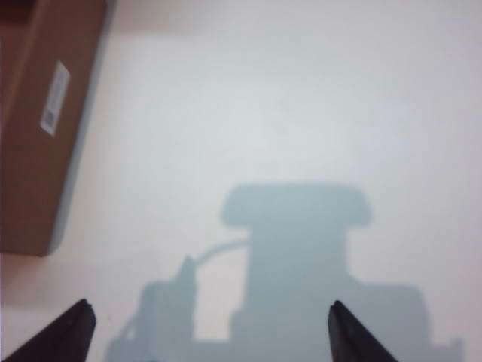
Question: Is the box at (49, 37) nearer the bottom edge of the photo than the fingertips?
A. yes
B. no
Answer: B

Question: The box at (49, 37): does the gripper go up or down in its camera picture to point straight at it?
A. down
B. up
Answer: B

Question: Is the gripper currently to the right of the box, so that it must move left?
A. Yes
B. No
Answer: A

